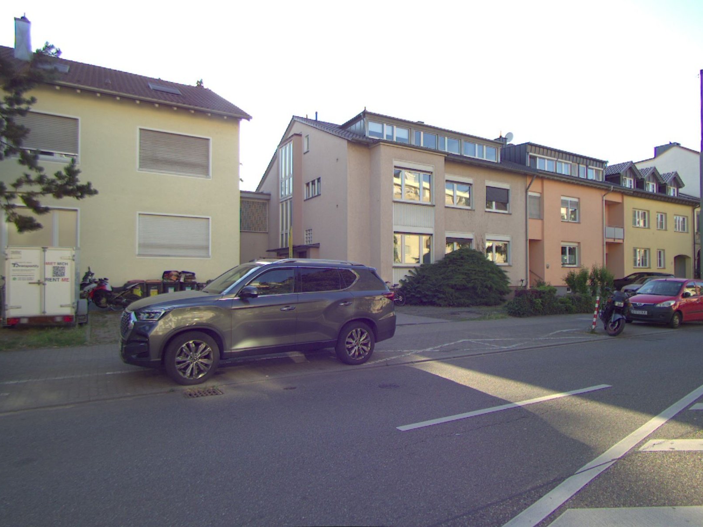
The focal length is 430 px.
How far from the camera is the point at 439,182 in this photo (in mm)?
22825

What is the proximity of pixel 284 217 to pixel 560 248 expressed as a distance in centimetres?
2036

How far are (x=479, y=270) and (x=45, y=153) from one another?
18.4m

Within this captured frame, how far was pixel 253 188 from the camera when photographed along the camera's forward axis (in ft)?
103

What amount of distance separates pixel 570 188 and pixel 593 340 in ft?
75.6

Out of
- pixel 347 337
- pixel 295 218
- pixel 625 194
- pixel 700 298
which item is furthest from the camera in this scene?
pixel 625 194

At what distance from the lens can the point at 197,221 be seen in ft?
57.6

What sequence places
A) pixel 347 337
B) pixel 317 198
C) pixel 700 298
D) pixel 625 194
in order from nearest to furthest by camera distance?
1. pixel 347 337
2. pixel 700 298
3. pixel 317 198
4. pixel 625 194

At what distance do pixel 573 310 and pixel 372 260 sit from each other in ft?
29.2

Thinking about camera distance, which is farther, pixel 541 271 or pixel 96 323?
pixel 541 271

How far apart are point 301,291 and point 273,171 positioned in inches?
921

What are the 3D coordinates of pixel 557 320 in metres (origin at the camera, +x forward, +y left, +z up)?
(14.46, -6.85, -1.81)

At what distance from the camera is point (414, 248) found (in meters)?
24.3

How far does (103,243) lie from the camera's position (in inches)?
618

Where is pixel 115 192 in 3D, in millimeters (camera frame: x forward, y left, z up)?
(15898, 8741, 2514)

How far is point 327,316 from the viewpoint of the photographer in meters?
7.42

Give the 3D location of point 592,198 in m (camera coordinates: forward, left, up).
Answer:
(31.77, -17.58, 4.53)

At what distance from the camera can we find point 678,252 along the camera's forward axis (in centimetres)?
3919

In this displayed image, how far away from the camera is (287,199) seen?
86.4 feet

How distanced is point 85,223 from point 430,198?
15519 mm

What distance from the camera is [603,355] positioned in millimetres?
8287

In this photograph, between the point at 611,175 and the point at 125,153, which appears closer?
the point at 125,153

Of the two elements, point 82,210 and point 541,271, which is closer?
point 82,210
